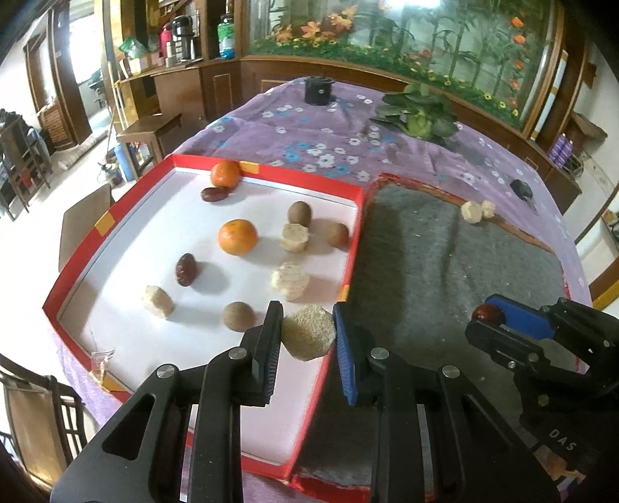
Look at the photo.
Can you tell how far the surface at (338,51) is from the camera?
94.1 cm

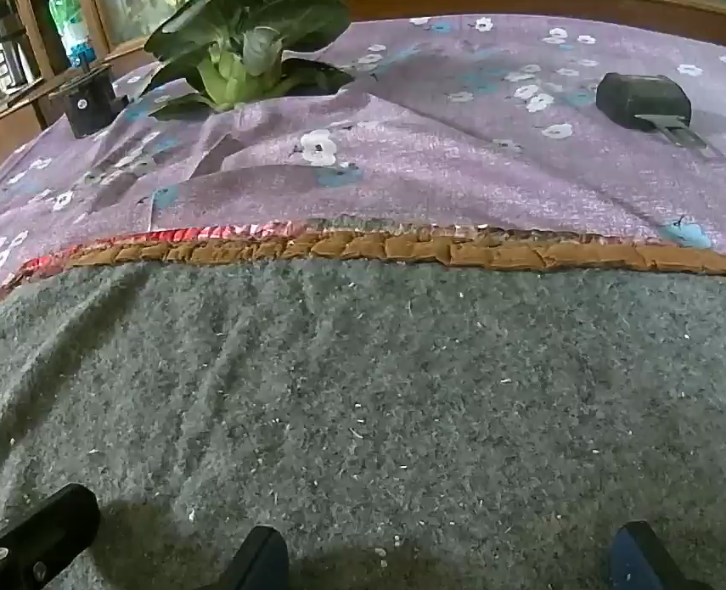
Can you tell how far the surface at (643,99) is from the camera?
26.4 cm

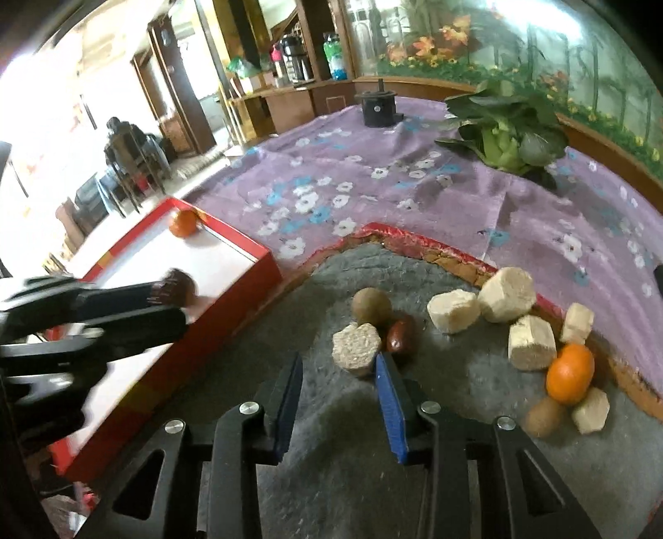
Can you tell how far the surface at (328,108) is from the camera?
115.2 cm

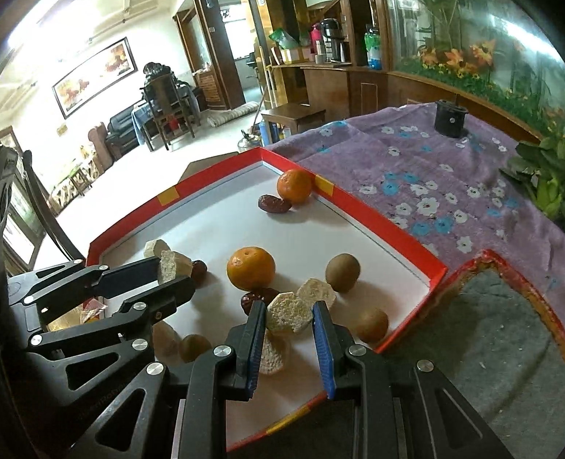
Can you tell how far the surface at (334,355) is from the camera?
6.9 cm

